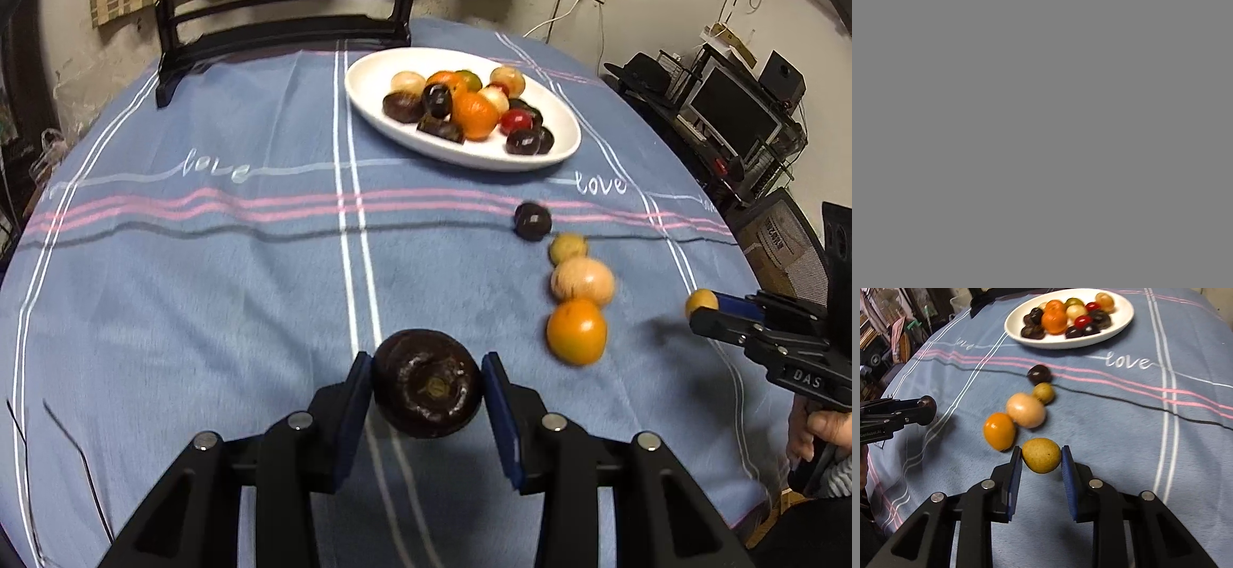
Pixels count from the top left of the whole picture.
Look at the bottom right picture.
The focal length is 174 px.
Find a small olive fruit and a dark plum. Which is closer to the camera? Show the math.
Small olive fruit: pixel (1043, 392), depth ≈ 20.6 cm
Dark plum: pixel (1039, 374), depth ≈ 23.0 cm
Compare the depths: 20.6 < 23.0
Answer: small olive fruit
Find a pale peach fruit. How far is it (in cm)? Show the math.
Location: (1026, 410)
Opposite edges: (1012, 396), (1040, 424)
Size in pixels = √((1040 − 1012)² + (424 − 396)²) = 40 px
Actual size ≈ 4.6 cm
Depth = focal length × actual size / size in pixels = 174 × 4.6 / 40 = 20.0 cm
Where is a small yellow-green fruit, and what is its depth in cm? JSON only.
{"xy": [1041, 455], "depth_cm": 10.8}
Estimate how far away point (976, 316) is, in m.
0.495
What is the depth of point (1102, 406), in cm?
19.5
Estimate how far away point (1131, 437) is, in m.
0.163
